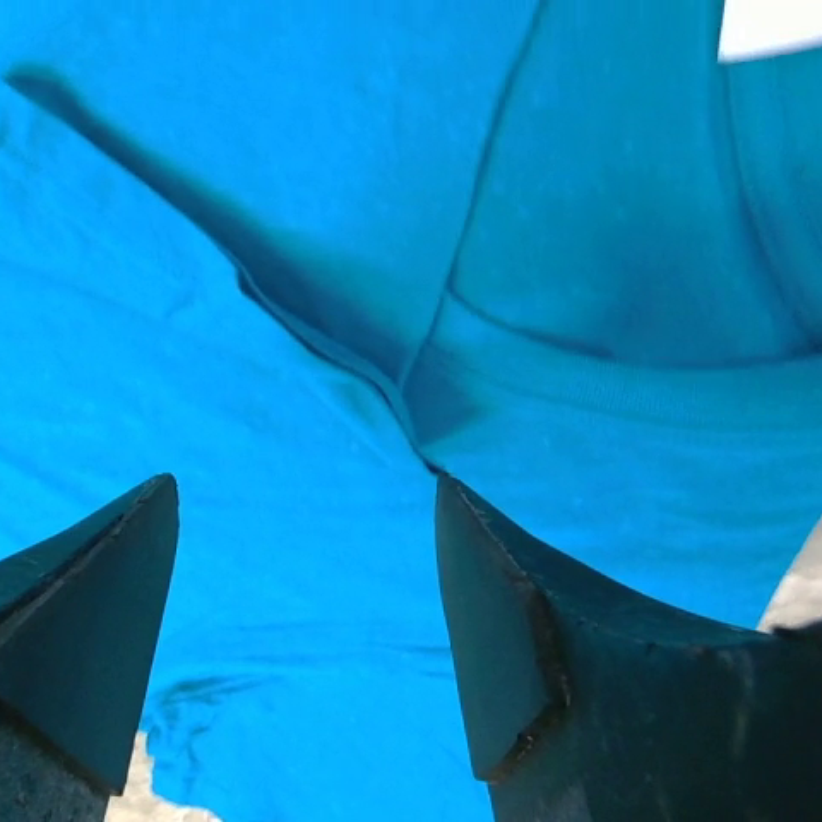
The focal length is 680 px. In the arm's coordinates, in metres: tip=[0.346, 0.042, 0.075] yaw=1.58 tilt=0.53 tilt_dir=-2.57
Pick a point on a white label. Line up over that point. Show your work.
White label: at (756, 26)
Where the gripper would land: (365, 398)
Offset right in the picture ~ 0.082 m
Offset up in the picture ~ 0.093 m
Picture right, in the arm's axes = (cos(yaw), sin(yaw)) = (cos(1.58), sin(1.58)) = (-0.009, 1.000)
Picture up, in the arm's axes = (-sin(yaw), cos(yaw)) = (-1.000, -0.009)
Move = offset right * picture right + offset up * picture up = 0.082 * (-0.009, 1.000) + 0.093 * (-1.000, -0.009) = (-0.094, 0.081) m
Goal = tip + move = (0.346, 0.042) + (-0.094, 0.081) = (0.252, 0.123) m
Distance to move = sqrt((-0.094)**2 + 0.081**2) = 0.124 m
Lined up before the move (within 0.02 m)? 0.124 >= 0.02, so no
